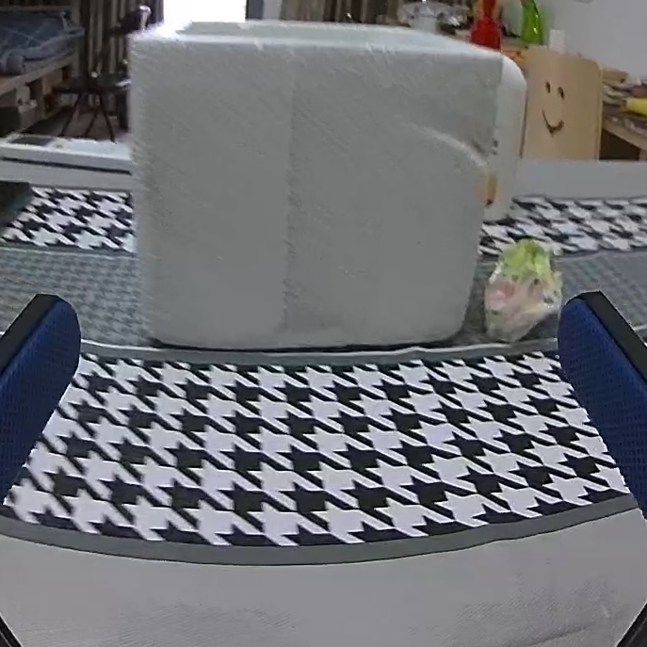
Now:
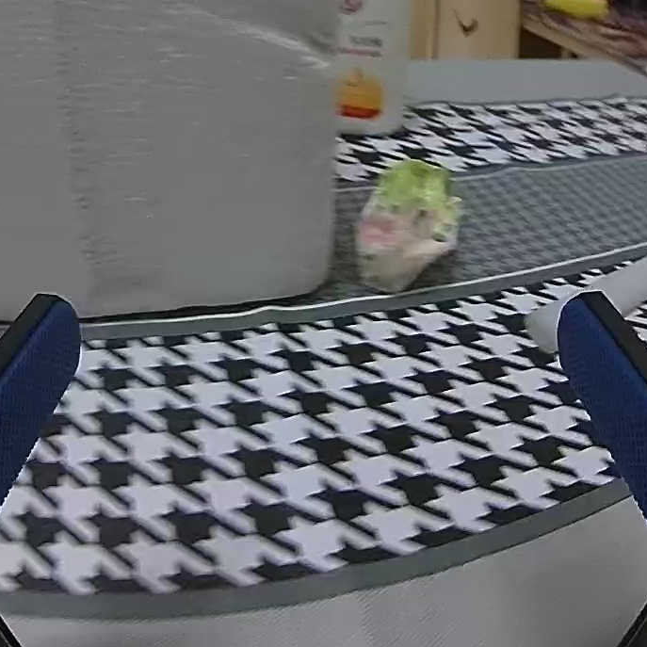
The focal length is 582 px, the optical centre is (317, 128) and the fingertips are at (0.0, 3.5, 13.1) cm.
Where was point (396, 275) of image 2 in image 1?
[514, 328]
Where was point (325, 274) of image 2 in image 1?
[460, 325]
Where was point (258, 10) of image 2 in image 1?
[441, 119]
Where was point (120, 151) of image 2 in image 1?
[325, 217]
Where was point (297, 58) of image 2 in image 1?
[463, 157]
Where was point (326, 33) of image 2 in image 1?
[484, 139]
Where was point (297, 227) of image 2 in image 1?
[448, 286]
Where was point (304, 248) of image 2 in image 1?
[453, 303]
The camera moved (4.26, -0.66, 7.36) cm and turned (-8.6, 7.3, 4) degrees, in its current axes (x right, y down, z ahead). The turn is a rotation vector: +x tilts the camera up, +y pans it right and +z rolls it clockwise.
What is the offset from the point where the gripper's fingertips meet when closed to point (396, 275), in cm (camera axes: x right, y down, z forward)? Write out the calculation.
In image 1: (514, 328)
Lens distortion: too large to triangulate
Depth ≈ 25.6 cm
Right of the camera ≈ 3.6 cm
Down from the camera ≈ 6.6 cm
From the fingertips = (right, down, depth) − fingertips = (3.6, 6.6, 25.6) − (0.0, 3.5, 13.1) = (3.6, 3.1, 12.5) cm
Is that point where the fingertips would close? no
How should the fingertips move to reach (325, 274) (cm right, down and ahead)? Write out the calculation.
In image 1: (460, 325)
Lens distortion: too large to triangulate
Depth ≈ 25.9 cm
Right of the camera = (x − centre x) × depth / focal length = (325 − 317) × 25.9 / 582 = 0.4 cm
Down from the camera = (y − centre y) × depth / focal length = (274 − 128) × 25.9 / 582 = 6.5 cm
From the fingertips = (right, down, depth) − fingertips = (0.4, 6.5, 25.9) − (0.0, 3.5, 13.1) = (0.4, 3.0, 12.8) cm
Is that point where the fingertips would close? no
